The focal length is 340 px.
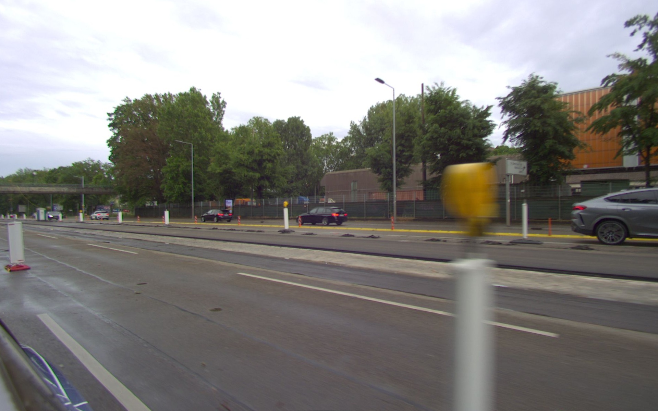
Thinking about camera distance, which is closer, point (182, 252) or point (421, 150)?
point (182, 252)

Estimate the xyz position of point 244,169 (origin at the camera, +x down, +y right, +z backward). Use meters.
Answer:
(-3.99, -9.18, -39.62)

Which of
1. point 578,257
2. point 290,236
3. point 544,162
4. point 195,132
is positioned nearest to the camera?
point 578,257

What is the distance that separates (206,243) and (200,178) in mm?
42970

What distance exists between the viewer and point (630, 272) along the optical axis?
6085 mm

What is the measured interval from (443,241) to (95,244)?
502 inches

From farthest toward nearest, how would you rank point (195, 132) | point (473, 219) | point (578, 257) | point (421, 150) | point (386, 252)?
point (195, 132) > point (421, 150) > point (473, 219) > point (386, 252) > point (578, 257)

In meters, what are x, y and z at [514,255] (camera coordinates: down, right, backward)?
(1.11, 4.25, -7.62)

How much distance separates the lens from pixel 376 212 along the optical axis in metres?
30.7

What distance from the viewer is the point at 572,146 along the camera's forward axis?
21777 millimetres

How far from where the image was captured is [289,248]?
10488 mm

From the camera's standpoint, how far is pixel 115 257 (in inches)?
356

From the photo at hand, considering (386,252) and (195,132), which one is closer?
(386,252)

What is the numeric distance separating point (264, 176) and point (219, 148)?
9.19 metres

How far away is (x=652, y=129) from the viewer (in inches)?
664

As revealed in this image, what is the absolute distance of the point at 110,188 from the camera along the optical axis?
66.9 m

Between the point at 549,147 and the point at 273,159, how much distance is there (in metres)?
27.1

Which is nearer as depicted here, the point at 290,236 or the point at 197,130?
the point at 290,236

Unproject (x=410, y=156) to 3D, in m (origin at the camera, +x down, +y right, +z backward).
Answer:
(-4.37, 8.00, -31.81)

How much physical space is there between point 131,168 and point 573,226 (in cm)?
6703

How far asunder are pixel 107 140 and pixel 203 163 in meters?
24.1

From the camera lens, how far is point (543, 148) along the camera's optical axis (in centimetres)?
2207

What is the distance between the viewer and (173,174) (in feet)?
170
